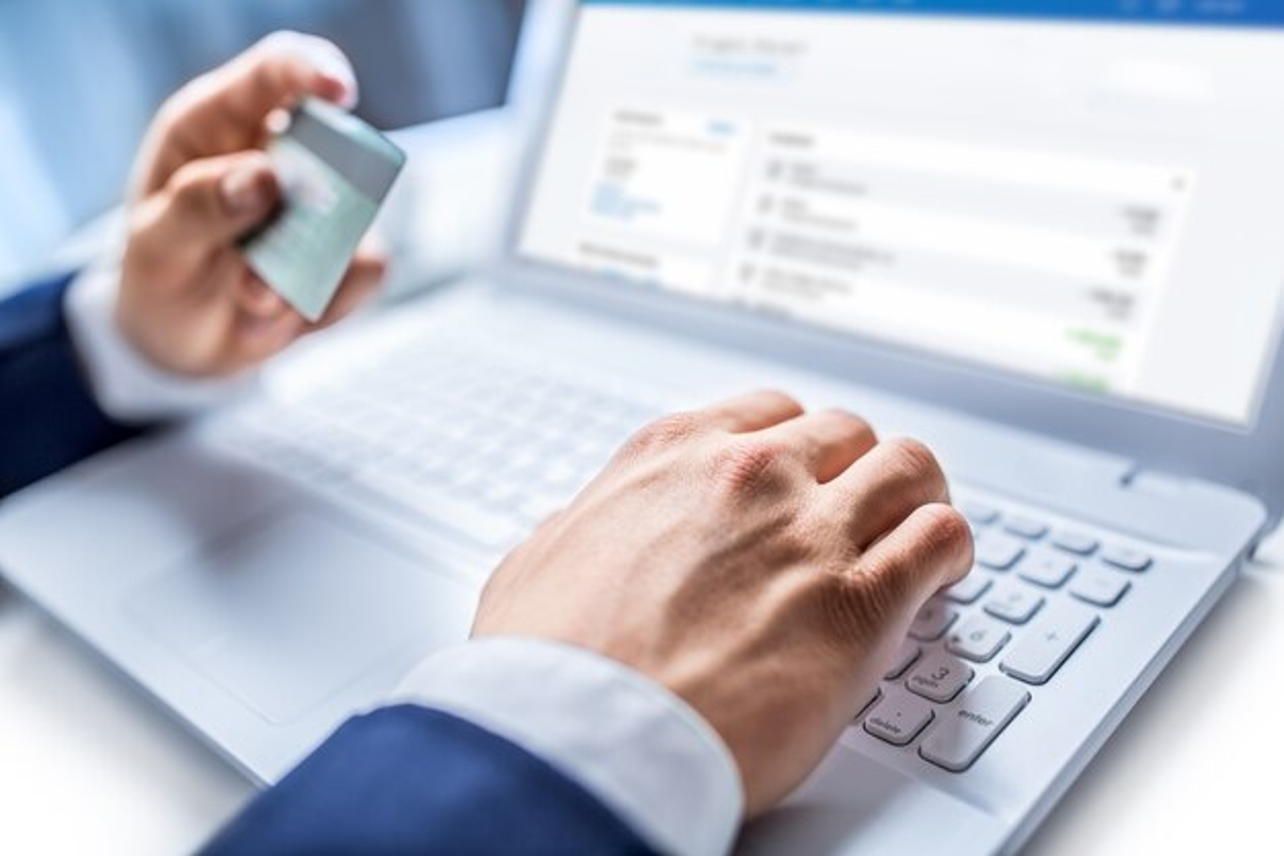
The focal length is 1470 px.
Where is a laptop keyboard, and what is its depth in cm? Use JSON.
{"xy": [573, 423], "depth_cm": 54.6}
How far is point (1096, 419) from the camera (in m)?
0.485
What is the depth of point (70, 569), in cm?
49.9
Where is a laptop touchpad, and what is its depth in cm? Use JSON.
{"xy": [302, 610], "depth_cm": 46.1}
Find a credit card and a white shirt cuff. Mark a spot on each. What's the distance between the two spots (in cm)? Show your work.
Credit card: pixel (321, 204), depth ~ 52.0 cm
White shirt cuff: pixel (130, 366), depth ~ 59.5 cm
Offset in the image plane ~ 10.8 cm
Depth offset = 59.5 - 52.0 = 7.5 cm
Total distance = sqrt(offset in the image plane**2 + depth offset**2) = sqrt(10.8**2 + 7.5**2) = 13.1 cm
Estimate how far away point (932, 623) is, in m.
0.411
